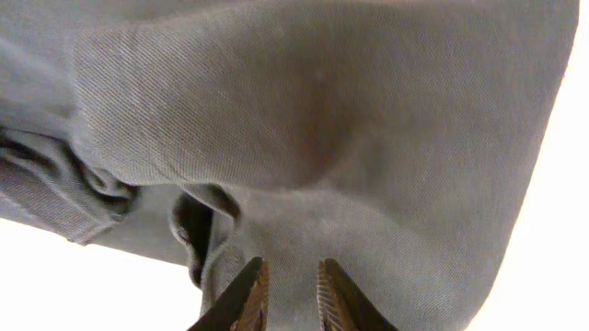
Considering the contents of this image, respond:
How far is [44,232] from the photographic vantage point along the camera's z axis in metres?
0.19

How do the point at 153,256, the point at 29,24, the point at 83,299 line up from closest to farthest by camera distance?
the point at 29,24, the point at 153,256, the point at 83,299

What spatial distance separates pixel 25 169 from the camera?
0.14 metres

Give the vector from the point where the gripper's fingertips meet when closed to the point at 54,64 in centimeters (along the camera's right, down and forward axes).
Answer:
(-10.9, -8.1, 4.1)

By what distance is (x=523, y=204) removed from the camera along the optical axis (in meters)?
0.15

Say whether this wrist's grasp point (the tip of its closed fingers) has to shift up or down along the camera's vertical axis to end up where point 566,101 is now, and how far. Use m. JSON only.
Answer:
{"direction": "up", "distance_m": 0.064}

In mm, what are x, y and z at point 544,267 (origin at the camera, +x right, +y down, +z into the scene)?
(136, 55, 160)

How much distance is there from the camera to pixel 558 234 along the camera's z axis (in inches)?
6.05

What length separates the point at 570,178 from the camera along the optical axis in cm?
14.5

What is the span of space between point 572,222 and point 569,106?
0.200 ft

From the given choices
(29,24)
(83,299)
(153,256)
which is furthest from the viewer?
(83,299)

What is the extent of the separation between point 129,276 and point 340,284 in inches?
6.92

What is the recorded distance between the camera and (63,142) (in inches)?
5.85

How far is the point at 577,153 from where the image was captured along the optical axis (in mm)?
142

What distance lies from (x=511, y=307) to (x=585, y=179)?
0.08 meters

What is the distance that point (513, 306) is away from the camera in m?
0.17

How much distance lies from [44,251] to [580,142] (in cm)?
31.4

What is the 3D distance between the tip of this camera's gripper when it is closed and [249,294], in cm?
2.8

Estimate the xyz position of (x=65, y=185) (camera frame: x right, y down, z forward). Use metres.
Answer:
(-0.108, 0.010, 0.142)

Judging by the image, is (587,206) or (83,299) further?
(83,299)

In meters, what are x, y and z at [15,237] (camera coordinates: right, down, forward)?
(-0.183, 0.049, 0.196)

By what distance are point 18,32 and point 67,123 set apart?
42 mm

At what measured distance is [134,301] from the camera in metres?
0.20

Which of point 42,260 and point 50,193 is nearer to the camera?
point 50,193

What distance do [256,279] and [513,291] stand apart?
16.5cm

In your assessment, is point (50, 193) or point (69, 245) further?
point (69, 245)

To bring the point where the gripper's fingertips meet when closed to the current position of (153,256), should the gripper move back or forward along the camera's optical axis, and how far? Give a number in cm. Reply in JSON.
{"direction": "forward", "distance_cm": 9.0}
